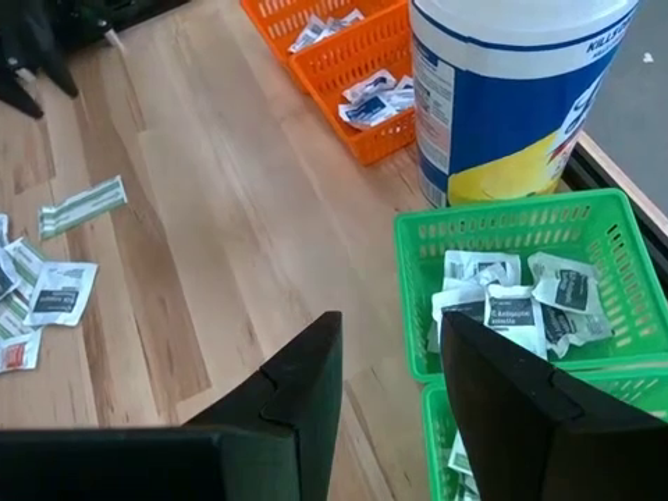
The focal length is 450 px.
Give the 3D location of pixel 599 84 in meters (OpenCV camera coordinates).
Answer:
(0.139, -0.087, 0.227)

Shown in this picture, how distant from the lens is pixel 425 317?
1.030 ft

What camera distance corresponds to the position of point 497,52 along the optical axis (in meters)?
0.20

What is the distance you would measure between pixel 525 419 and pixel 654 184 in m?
1.49

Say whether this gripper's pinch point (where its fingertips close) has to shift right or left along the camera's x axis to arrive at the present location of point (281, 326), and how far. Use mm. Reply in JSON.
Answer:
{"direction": "left", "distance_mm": 55}

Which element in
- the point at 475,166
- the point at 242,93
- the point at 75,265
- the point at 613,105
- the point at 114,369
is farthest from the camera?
the point at 613,105

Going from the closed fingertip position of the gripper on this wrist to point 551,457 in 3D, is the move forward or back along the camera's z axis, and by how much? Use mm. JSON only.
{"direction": "back", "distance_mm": 52}

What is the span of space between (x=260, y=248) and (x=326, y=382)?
1.015 ft

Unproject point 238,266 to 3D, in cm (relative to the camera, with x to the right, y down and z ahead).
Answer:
(-7.8, 1.3, 37.6)

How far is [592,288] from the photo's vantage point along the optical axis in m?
0.30

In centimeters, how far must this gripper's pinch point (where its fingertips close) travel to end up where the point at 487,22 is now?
14.7

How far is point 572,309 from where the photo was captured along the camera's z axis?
296mm

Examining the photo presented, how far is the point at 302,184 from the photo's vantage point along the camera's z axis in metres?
0.40

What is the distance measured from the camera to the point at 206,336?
35.5 centimetres

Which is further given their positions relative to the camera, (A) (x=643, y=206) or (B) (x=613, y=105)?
(B) (x=613, y=105)

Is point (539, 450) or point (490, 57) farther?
point (490, 57)

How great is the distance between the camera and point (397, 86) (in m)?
0.42

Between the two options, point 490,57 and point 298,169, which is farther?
point 298,169

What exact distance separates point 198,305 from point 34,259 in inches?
6.69

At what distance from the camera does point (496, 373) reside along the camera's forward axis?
7.2 centimetres

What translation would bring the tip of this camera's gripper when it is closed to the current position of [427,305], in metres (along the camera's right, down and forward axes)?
(0.053, 0.022, 0.217)

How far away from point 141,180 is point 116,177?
0.03 metres

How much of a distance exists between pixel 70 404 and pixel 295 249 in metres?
0.21

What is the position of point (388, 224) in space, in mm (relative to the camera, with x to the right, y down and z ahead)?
(46, -21, 369)

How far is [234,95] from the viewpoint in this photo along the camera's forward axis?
1.524ft

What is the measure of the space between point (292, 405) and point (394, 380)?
0.27 meters

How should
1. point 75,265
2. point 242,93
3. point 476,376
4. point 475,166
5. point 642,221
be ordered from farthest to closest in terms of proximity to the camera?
point 242,93, point 75,265, point 642,221, point 475,166, point 476,376
